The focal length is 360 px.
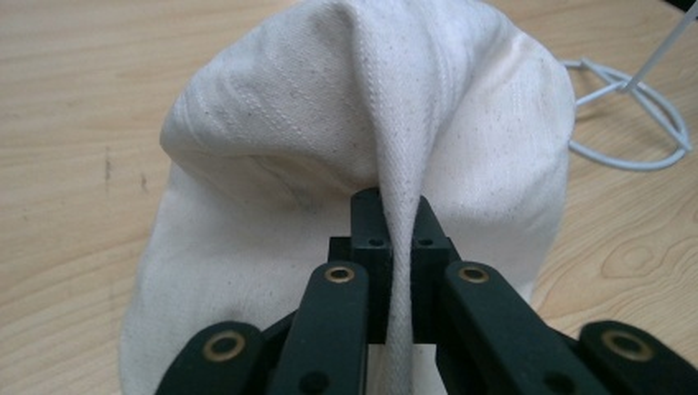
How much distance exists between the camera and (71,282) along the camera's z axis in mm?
180

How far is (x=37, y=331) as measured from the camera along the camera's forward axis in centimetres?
16.5

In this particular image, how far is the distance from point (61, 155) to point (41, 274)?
8.4 cm

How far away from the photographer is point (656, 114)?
0.281 m

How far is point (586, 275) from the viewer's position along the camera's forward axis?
209mm

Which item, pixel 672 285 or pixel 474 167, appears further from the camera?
pixel 672 285

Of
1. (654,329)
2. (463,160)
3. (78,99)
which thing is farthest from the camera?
(78,99)

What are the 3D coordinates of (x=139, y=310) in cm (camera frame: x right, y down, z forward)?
(-9.7, 5.3, 16.4)

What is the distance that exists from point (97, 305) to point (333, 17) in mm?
176

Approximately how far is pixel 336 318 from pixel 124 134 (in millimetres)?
244

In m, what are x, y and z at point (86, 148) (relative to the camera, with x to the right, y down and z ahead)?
(-0.170, -0.031, 0.231)

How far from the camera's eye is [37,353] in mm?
160

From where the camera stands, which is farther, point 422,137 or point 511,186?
point 511,186

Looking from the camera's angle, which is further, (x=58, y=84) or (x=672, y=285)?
(x=58, y=84)

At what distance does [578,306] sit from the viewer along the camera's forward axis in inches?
7.76

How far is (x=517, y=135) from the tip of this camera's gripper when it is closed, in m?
0.080

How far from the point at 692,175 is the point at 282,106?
32.6 centimetres

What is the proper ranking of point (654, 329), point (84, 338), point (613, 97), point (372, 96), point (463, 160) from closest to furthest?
point (372, 96) < point (463, 160) < point (84, 338) < point (654, 329) < point (613, 97)

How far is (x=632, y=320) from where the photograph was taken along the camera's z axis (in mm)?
195

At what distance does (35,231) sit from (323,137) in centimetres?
19.1

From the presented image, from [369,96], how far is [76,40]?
32.8 cm

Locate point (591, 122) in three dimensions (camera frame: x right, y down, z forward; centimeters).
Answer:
(20.3, -6.2, 29.4)

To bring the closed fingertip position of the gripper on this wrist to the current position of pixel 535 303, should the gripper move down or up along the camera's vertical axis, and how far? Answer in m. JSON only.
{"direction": "down", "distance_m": 0.053}

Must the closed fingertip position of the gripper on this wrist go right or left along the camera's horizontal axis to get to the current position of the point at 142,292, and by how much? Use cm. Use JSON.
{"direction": "left", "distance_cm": 10.7}

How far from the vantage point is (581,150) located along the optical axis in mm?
268

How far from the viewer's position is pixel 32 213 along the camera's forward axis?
0.200 meters

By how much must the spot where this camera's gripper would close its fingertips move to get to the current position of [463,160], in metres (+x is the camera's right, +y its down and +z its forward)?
(0.035, -0.021, 0.027)
